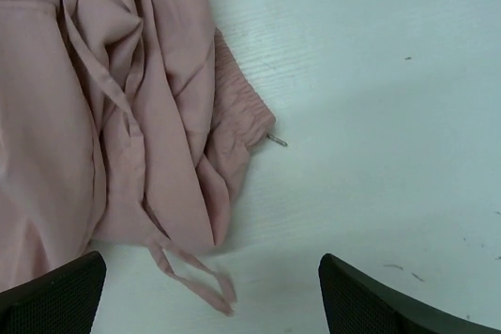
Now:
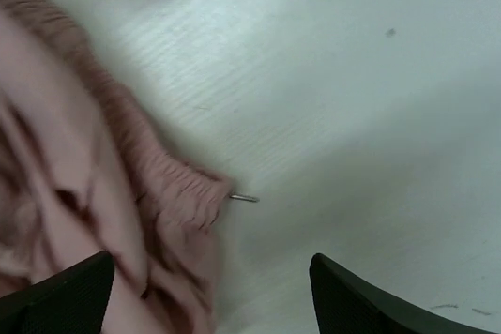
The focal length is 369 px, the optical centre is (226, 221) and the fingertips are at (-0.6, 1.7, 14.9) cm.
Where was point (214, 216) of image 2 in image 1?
[258, 139]
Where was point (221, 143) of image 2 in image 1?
[274, 97]
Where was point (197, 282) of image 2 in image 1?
[227, 186]
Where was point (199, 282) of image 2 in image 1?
[228, 187]
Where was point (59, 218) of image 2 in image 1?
[161, 89]
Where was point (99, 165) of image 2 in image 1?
[207, 62]
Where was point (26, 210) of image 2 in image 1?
[134, 78]
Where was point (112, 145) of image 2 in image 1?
[214, 56]
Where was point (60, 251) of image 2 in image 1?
[147, 117]
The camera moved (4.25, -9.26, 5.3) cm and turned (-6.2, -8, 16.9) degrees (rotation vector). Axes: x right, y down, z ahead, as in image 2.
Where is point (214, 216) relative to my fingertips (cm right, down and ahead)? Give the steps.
Match in image 1: (258, 139)
Lens distortion: small
Without the rotation = (258, 139) rotated by (6.2, 8, -16.9) degrees = (279, 81)
Disparity in y = 81 - 216 = -135 px
Pixels from centre = 81 - 221 = -140 px
Depth = (focal length × move down - pixels from centre × move ahead) / disparity = (369 × (-9.26) - (-140) × 5.3) / (-135) = (-3416.94 - (-742)) / (-135) = -2674.94 / (-135) = 19.8 cm
Right of the camera = (x - centre x) × depth / focal length = (214 - 226) × 19.8 / 369 = -0.6 cm
Down from the camera = (y - centre y) × depth / focal length = (216 - 221) × 19.8 / 369 = -0.3 cm
From the fingertips = (right, down, depth) - fingertips = (-0.6, -0.3, 19.8) - (-0.6, 1.7, 14.9) = (0.0, -2.0, 4.9) cm
Would the fingertips close on that exact spot? no
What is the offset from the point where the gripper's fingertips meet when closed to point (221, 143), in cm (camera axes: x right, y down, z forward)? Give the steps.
Match in image 1: (274, 97)
Lens distortion: small
Without the rotation = (274, 97) rotated by (6.2, 8, -16.9) degrees = (283, 31)
Disparity in y = 31 - 143 = -112 px
Pixels from centre = 31 - 221 = -190 px
Depth = (focal length × move down - pixels from centre × move ahead) / disparity = (369 × (-9.26) - (-190) × 5.3) / (-112) = (-3416.94 - (-1007)) / (-112) = -2409.94 / (-112) = 21.5 cm
Right of the camera = (x - centre x) × depth / focal length = (221 - 226) × 21.5 / 369 = -0.3 cm
Down from the camera = (y - centre y) × depth / focal length = (143 - 221) × 21.5 / 369 = -4.5 cm
From the fingertips = (right, down, depth) - fingertips = (-0.3, -4.5, 21.5) - (-0.6, 1.7, 14.9) = (0.3, -6.2, 6.6) cm
Would the fingertips close on that exact spot? no
